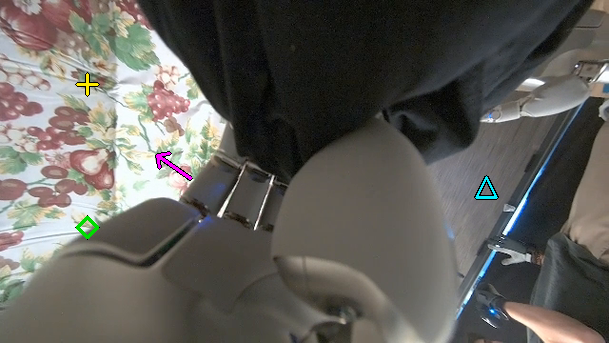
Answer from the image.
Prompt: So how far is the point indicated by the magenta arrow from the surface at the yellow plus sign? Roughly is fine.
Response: 0.17m.

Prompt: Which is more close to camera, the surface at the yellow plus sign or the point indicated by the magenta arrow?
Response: The surface at the yellow plus sign.

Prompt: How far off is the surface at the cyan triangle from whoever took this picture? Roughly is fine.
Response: 1.52m.

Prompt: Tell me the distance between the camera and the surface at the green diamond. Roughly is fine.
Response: 0.49m.

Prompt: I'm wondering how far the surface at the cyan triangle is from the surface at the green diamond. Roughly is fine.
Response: 2.11m.

